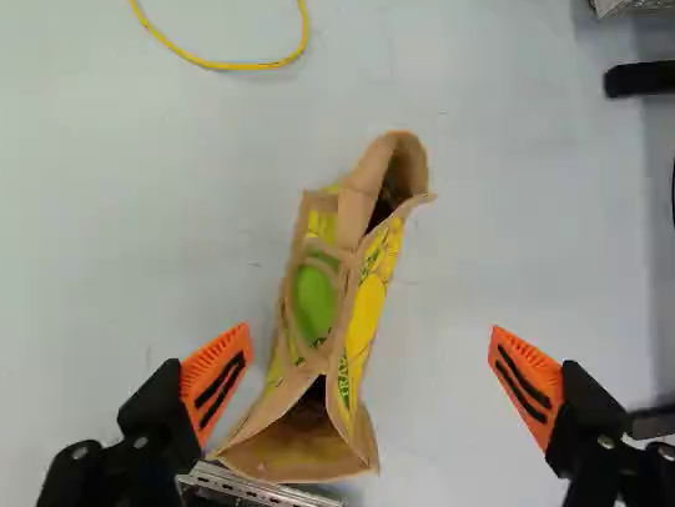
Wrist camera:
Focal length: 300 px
What is the depth value of the shopping bag located at [316, 302]? Reply in plain English. -> Its depth is about 54.6 cm.
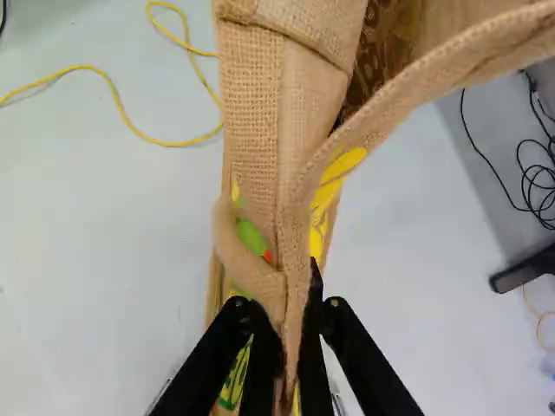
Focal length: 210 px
What is the depth value of the point at [137, 173]? Reply in plain English. -> Its depth is about 74.2 cm.
